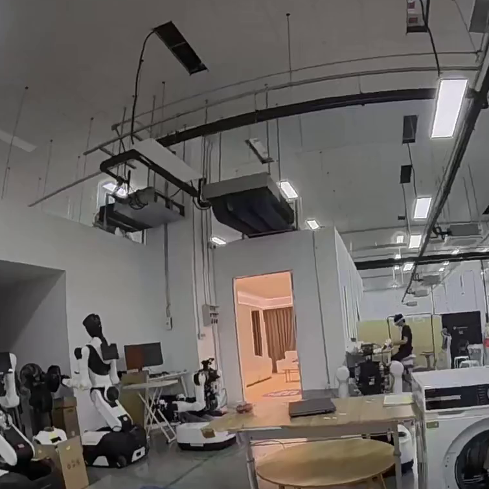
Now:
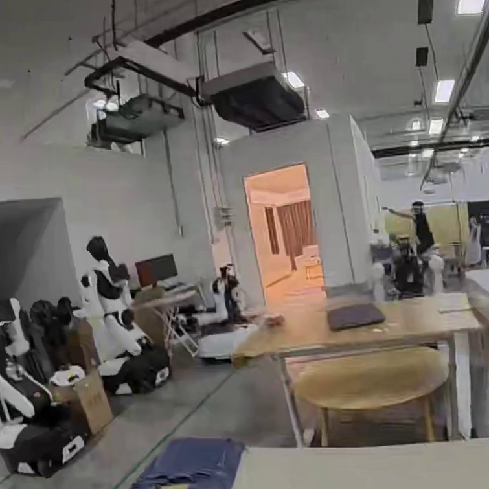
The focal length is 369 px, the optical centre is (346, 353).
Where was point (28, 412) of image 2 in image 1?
[10, 459]
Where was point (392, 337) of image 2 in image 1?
[338, 424]
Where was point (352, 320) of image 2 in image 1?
[308, 410]
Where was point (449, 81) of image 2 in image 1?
[427, 199]
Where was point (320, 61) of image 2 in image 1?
[312, 174]
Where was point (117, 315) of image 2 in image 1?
[103, 390]
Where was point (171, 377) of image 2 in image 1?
[147, 458]
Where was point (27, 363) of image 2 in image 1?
[15, 417]
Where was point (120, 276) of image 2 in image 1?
[110, 355]
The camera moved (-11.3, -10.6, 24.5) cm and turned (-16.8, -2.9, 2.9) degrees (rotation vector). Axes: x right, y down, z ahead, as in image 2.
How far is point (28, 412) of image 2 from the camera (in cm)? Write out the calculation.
In image 1: (10, 459)
Lens distortion: too large to triangulate
Depth by eye ~ 186.5 cm
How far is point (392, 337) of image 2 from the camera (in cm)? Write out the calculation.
In image 1: (338, 424)
Lens distortion: small
Without the rotation = (338, 424) rotated by (16.8, 2.9, -2.9) degrees = (358, 315)
Shift in x = 358 - 392 = -34 px
Pixels from centre = 358 - 346 = 12 px
Depth = (focal length * move right - pixels from centre * move ahead) / shift = (369 * (-11.3) - 12 * 24.5) / (-34) = (-4169.7 - 294) / (-34) = -4463.7 / (-34) = 131.3 cm
